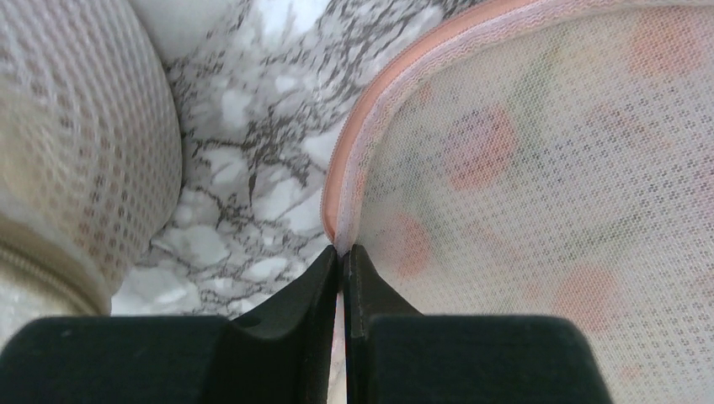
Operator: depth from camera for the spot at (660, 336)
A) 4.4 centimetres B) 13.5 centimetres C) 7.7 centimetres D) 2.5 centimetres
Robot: B) 13.5 centimetres
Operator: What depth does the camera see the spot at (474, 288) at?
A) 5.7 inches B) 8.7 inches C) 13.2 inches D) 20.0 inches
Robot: A) 5.7 inches
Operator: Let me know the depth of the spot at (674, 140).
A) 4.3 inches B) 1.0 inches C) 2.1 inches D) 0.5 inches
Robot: A) 4.3 inches
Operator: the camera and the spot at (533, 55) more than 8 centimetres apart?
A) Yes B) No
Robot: A) Yes
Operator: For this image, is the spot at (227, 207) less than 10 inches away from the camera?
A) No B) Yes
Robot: B) Yes
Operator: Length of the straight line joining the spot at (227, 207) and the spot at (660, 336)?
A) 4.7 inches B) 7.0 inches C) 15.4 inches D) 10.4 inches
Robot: B) 7.0 inches
